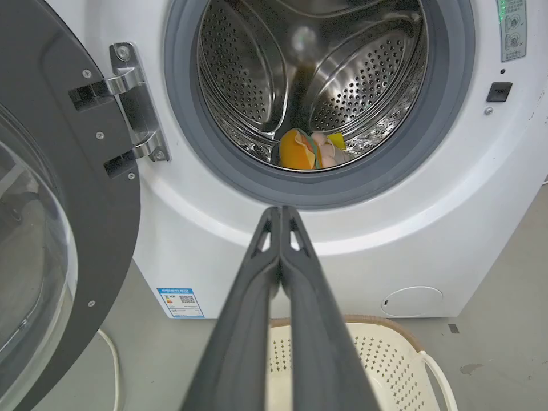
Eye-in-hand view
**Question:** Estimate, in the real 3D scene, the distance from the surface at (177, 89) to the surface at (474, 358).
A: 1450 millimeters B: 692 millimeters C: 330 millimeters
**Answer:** B

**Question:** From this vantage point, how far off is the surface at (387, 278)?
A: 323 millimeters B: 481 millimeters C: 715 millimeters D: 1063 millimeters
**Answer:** B

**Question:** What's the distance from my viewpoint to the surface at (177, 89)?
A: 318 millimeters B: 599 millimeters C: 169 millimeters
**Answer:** A

